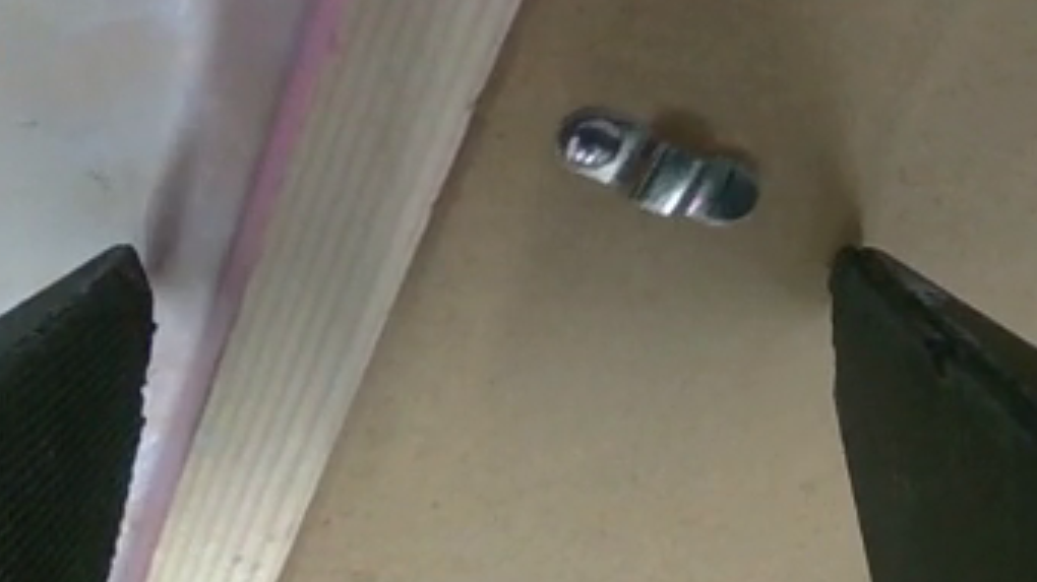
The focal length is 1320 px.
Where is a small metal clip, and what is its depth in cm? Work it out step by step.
Pixel: (690, 187)
Edges: (558, 134), (752, 208)
Span in the image = √((752 - 558)² + (208 - 134)²) = 208 px
Physical span ≈ 2.4 cm
Distance from the camera = focal length × physical span / span in the image = 1320 × 2.4 / 208 = 15.2 cm
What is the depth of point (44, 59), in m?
0.140
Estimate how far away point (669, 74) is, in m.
0.142
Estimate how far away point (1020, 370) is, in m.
0.105
